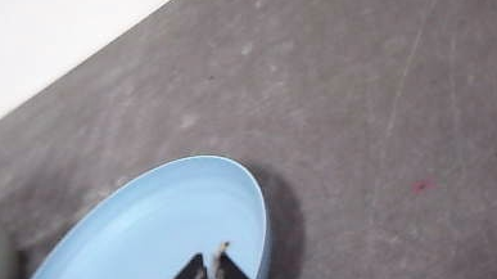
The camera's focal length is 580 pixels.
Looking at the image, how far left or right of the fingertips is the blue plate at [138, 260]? From here, 4.7 cm left.
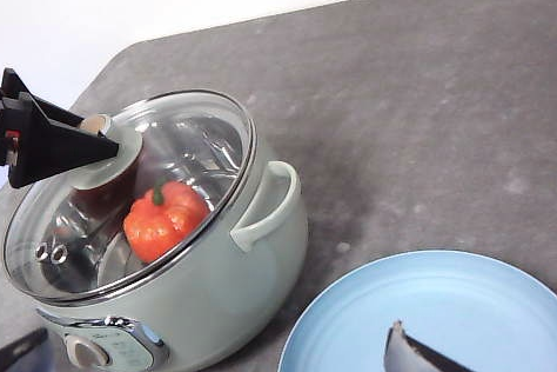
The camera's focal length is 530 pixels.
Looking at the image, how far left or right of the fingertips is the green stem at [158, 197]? From here, 5.4 cm left.
